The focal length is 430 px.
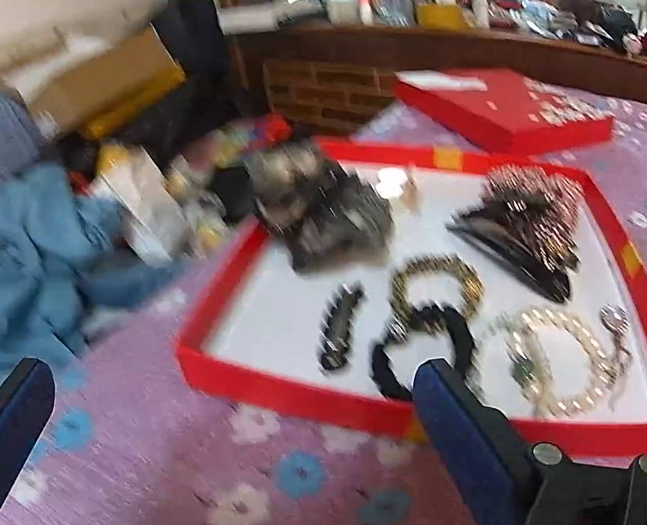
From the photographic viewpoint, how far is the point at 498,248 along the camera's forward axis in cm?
25.9

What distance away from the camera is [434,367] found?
0.11m

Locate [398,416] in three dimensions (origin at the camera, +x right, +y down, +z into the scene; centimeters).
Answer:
(3.4, 6.5, 17.2)

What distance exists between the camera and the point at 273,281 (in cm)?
26.7

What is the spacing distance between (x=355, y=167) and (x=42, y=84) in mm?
790

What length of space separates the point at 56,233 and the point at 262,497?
2.386 ft

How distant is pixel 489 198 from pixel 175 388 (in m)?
0.22

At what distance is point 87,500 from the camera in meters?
0.15

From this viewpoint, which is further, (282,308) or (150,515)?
(282,308)

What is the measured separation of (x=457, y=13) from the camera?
0.79 m

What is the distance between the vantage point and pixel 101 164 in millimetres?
793

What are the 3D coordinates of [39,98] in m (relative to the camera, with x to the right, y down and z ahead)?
(-0.639, -0.381, 0.770)

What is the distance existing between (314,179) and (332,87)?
880mm

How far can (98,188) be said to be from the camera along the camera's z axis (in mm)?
749

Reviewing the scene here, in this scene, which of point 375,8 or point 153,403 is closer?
point 153,403

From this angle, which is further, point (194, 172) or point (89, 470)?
point (194, 172)

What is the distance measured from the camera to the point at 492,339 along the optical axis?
21.9cm

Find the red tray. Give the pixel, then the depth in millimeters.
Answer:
[212, 365], 186 millimeters
